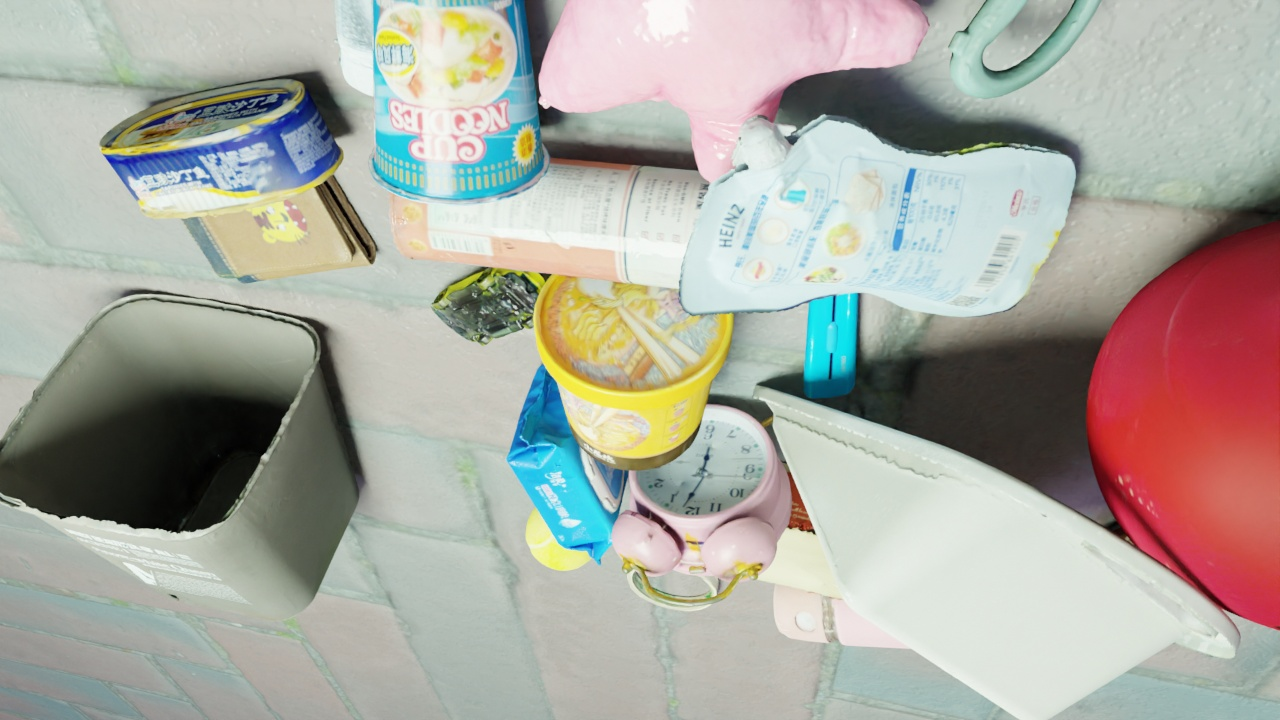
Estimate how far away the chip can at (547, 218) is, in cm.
53.1
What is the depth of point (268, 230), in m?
0.61
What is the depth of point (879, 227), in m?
0.45
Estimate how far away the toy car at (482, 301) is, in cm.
62.9
